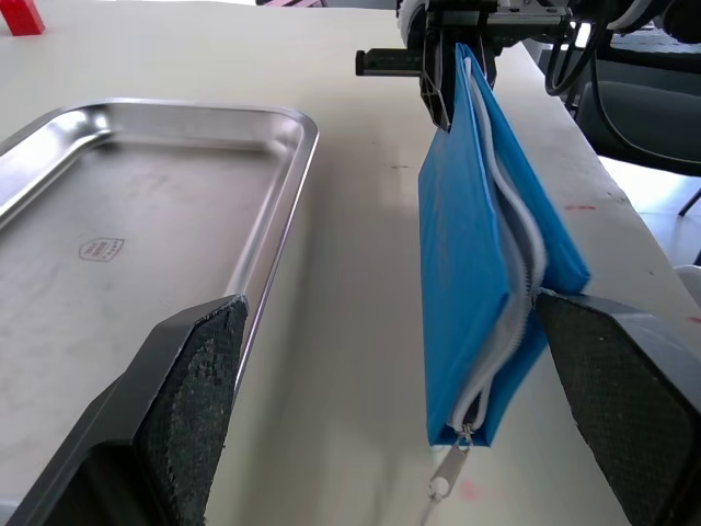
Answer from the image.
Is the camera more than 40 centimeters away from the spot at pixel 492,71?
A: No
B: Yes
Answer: A
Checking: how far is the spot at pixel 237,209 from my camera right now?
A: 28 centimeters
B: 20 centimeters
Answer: A
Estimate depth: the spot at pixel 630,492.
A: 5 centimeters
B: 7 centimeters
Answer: B
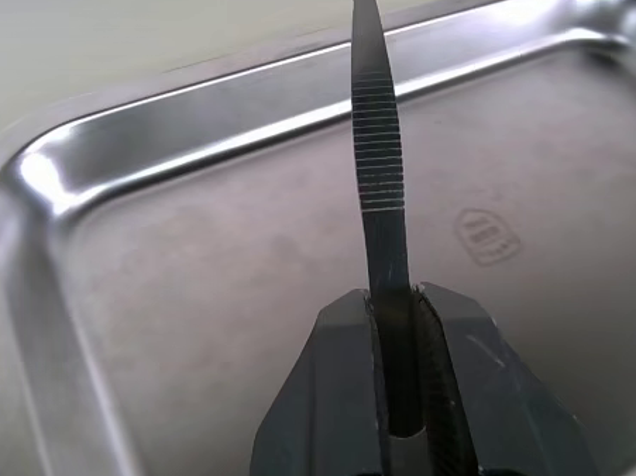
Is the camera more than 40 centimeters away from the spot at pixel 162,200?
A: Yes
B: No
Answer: B
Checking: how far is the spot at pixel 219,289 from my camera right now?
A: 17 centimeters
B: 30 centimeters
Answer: A
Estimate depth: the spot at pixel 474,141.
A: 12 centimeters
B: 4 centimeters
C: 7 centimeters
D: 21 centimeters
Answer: D
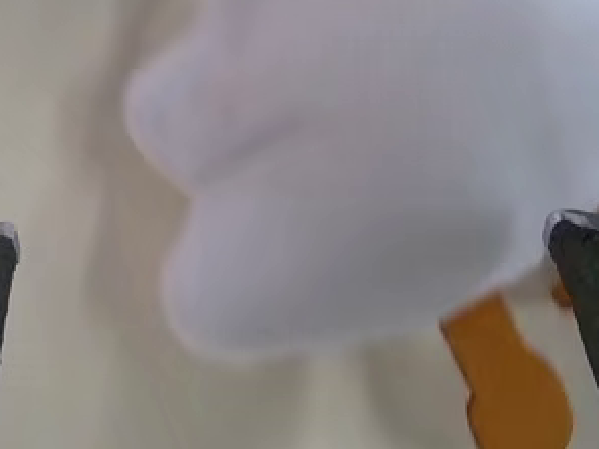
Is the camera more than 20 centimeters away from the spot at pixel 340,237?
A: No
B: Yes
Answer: A
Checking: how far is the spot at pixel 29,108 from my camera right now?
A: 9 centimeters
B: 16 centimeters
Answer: B
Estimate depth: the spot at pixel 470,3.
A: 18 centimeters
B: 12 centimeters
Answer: B
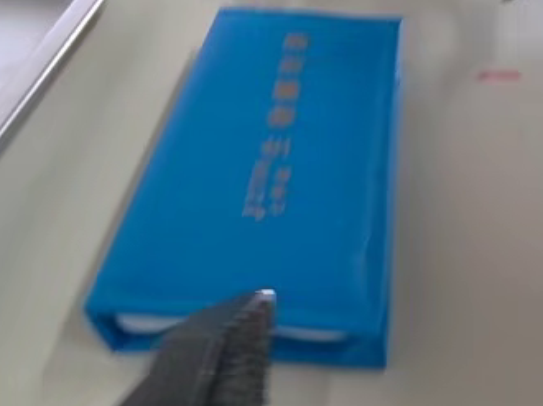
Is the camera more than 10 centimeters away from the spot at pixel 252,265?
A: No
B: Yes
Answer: B
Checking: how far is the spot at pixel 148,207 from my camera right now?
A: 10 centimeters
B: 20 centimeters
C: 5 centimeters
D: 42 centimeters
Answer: B
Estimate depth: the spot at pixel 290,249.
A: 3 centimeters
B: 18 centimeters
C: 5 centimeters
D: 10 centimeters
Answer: B
